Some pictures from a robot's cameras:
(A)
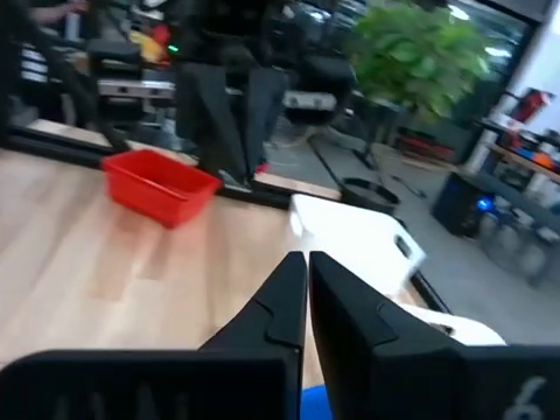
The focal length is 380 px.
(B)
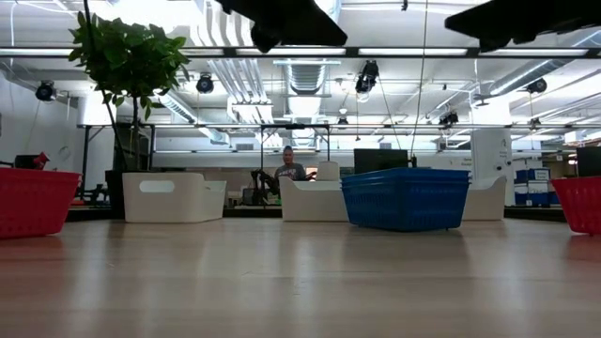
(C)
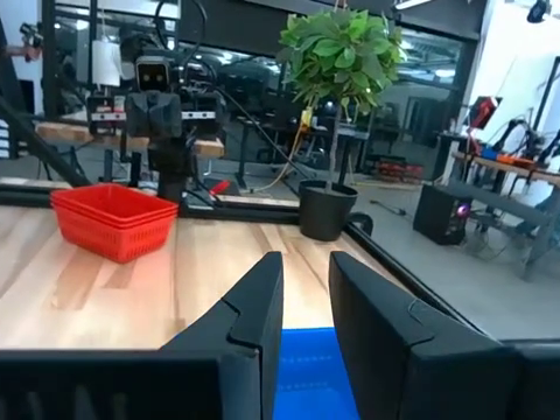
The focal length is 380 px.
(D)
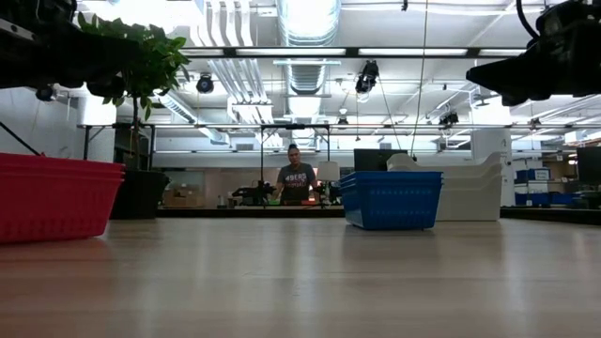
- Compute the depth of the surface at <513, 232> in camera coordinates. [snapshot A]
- 3.681 metres
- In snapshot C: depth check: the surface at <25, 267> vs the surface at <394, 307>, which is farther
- the surface at <25, 267>
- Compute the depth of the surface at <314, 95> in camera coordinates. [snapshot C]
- 0.665 metres
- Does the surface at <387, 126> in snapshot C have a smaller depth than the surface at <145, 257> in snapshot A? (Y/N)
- N
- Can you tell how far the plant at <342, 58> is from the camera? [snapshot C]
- 0.591 metres
